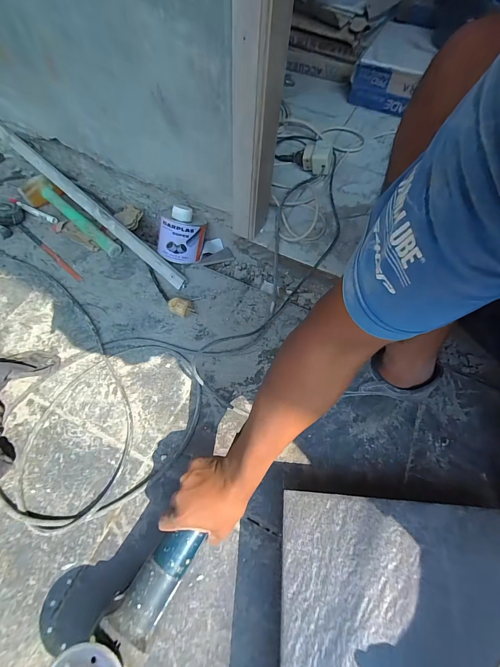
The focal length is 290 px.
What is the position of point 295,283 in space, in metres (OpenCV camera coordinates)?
(0.104, -0.116, 0.666)

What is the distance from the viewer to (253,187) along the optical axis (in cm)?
55.1

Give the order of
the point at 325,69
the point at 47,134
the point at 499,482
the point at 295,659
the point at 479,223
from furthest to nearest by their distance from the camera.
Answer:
the point at 325,69, the point at 47,134, the point at 499,482, the point at 295,659, the point at 479,223

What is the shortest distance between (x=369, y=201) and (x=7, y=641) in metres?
1.025

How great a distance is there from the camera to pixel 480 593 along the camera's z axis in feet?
1.160

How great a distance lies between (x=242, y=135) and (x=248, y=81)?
0.238ft

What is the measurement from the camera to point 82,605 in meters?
0.395

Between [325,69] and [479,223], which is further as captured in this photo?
[325,69]

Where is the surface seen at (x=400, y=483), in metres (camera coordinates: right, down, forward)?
(0.249, 0.248, 0.479)

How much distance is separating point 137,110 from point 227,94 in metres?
0.188

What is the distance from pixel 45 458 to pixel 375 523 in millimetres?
516

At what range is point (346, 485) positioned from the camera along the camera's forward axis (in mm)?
479

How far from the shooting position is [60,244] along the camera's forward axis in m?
0.686

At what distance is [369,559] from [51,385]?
1.888 ft

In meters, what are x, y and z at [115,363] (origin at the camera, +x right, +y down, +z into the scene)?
(-0.257, 0.058, 0.553)

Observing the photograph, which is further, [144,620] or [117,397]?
[117,397]

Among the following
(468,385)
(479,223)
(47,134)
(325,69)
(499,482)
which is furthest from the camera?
(325,69)

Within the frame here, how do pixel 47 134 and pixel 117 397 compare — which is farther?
pixel 47 134

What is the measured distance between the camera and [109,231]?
26.74 inches

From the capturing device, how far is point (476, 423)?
0.529m

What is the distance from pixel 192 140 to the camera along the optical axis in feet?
1.680

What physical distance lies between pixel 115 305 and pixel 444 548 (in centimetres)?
67.7

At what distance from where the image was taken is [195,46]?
0.396m
